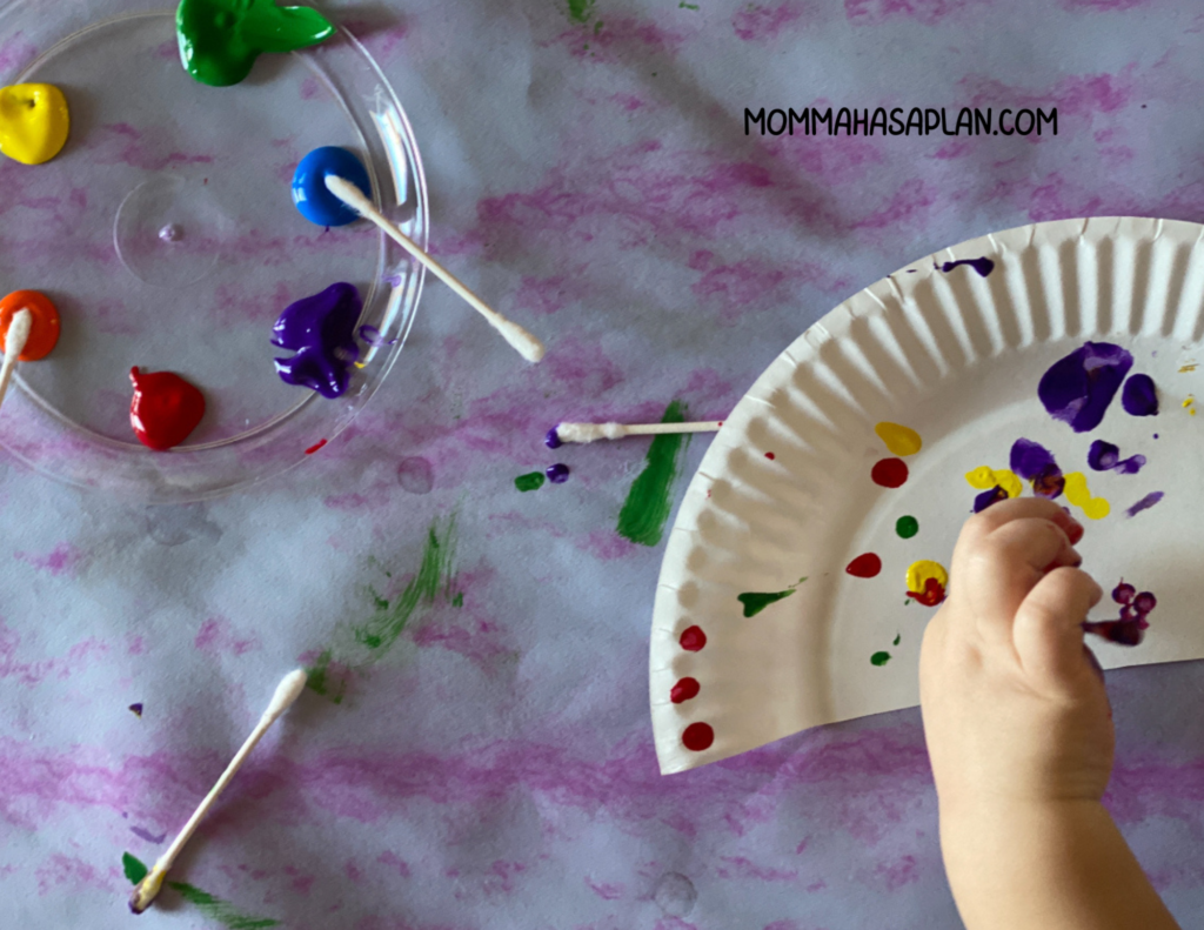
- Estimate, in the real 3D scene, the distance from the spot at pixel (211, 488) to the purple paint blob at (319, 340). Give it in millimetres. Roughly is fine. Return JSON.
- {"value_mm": 47}
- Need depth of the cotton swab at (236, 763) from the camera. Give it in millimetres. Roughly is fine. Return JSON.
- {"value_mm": 322}
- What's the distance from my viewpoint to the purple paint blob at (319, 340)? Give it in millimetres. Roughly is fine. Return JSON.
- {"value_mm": 319}
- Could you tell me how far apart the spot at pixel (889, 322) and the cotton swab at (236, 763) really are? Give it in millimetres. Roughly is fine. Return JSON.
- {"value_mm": 196}
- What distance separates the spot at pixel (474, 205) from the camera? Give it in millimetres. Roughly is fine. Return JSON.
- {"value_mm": 321}
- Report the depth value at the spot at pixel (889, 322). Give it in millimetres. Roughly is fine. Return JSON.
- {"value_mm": 306}
